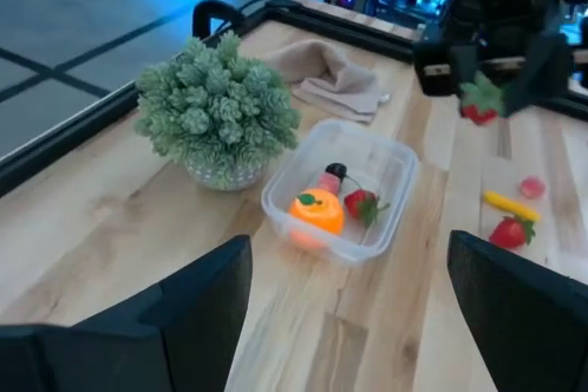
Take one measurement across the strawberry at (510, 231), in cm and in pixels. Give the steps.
Physical size: about 3.5 cm
Endpoints: (498, 226), (530, 240)
Size in the image = sqrt((530 - 498)^2 + (240 - 226)^2) = 35 px
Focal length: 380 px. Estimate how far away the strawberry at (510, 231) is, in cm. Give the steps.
Distance from the camera = focal length * physical size / size in the image = 380 * 3.5 / 35 = 38.0 cm
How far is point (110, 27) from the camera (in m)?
2.51
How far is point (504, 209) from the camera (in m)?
0.47
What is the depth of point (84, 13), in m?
2.60
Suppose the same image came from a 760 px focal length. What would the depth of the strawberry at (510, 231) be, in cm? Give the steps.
Distance from the camera = focal length * physical size / size in the image = 760 * 3.5 / 35 = 76.0 cm
